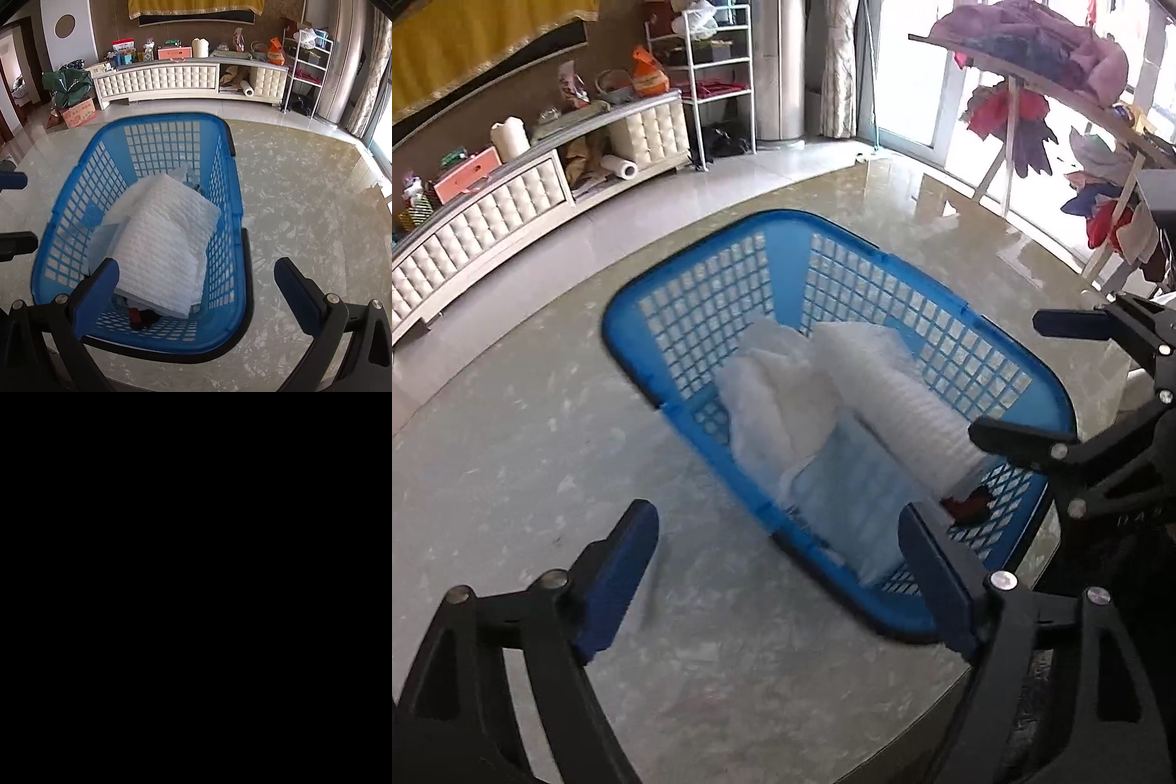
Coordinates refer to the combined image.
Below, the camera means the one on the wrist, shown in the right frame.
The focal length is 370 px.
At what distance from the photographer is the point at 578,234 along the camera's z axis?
118.8cm

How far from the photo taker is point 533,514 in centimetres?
25.3

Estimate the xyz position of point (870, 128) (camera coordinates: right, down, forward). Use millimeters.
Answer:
(488, -1459, 1627)

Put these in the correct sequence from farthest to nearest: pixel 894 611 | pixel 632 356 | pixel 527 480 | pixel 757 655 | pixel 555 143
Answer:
1. pixel 555 143
2. pixel 527 480
3. pixel 757 655
4. pixel 632 356
5. pixel 894 611

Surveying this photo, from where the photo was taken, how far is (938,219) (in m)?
0.50

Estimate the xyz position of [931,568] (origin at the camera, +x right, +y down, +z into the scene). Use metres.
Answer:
(0.038, 0.044, 0.081)

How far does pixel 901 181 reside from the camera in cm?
57.6

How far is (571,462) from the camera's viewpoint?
0.923 feet

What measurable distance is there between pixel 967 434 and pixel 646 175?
1663 mm

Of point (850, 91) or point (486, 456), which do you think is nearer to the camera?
point (486, 456)

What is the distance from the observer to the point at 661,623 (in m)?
0.21

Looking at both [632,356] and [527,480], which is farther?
[527,480]

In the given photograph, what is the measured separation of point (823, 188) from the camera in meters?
0.54

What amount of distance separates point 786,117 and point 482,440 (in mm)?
1874

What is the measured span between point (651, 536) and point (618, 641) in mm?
193

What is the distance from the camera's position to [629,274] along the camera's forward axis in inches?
16.18

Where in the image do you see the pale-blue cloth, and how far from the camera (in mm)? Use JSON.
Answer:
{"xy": [846, 498], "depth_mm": 187}

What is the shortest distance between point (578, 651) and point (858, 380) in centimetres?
17.0
